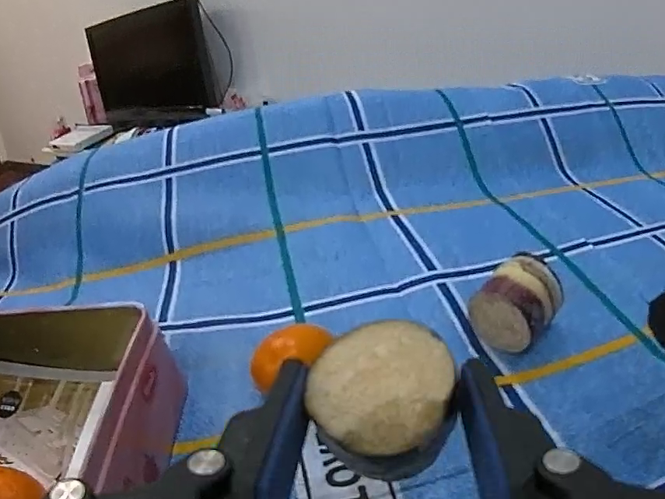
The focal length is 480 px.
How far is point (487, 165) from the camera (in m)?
0.365
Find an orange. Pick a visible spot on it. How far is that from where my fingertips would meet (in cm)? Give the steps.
Where the fingertips would meet: pixel (384, 375), depth ≈ 13.1 cm
Orange: pixel (301, 343), depth ≈ 19.0 cm
Forward = object depth - fingertip depth = 19.0 - 13.1 = 5.9 cm
Right of the fingertips ≈ -3.4 cm
Down from the fingertips ≈ 0.3 cm
Distance = √(forward² + right² + down²) = √(5.9² + (-3.4)² + 0.3²) = 6.8 cm
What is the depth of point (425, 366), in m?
0.106
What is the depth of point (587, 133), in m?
0.378
